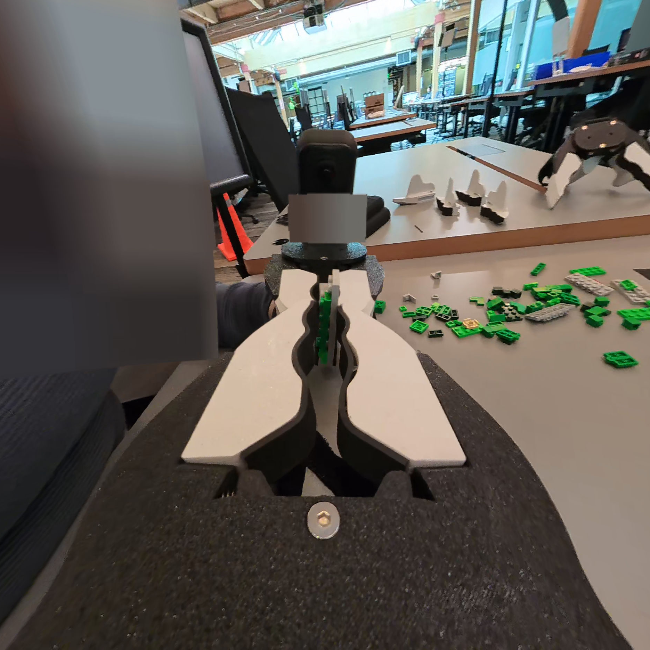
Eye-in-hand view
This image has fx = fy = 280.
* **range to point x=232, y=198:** 3557 millimeters
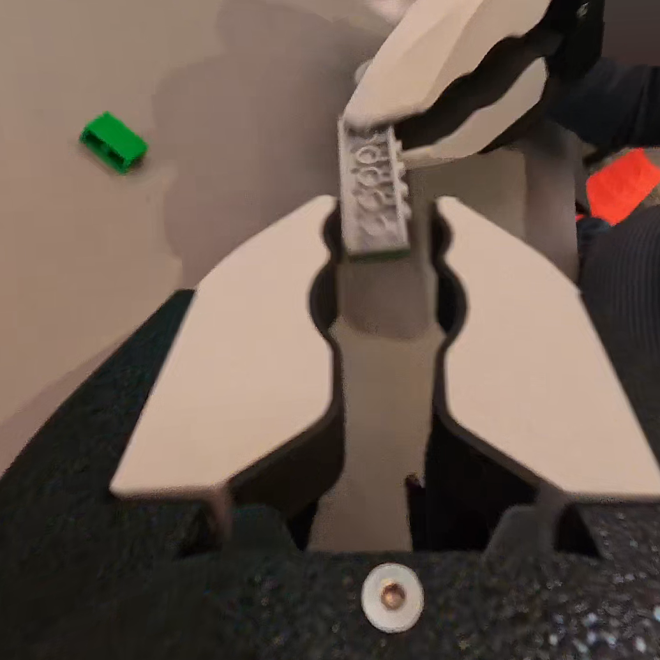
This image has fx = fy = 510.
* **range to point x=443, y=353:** 82 millimeters
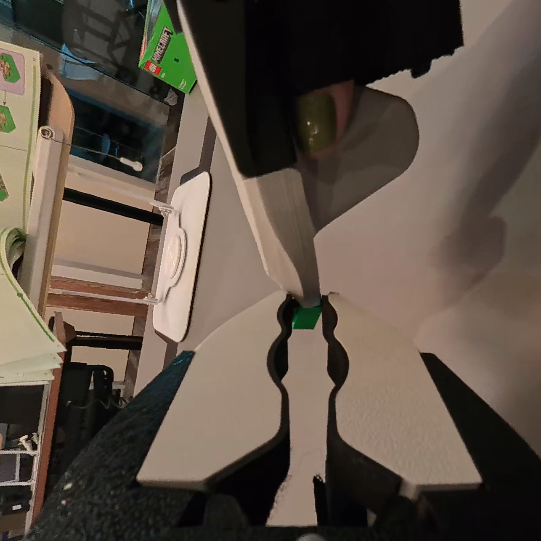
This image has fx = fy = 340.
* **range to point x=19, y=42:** 3927 millimeters
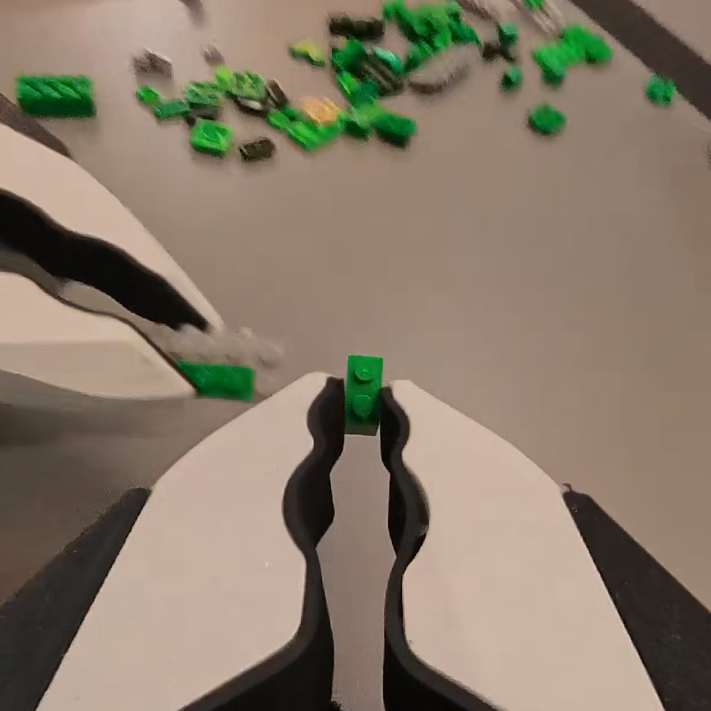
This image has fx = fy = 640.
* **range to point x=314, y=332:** 254 millimeters
